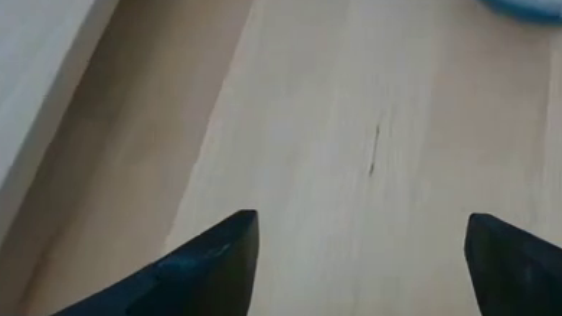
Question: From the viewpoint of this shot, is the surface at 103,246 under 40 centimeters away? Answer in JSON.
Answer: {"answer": true}

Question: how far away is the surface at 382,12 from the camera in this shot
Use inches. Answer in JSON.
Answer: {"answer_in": 8.5}

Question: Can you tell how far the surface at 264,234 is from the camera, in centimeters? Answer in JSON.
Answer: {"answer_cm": 18.7}

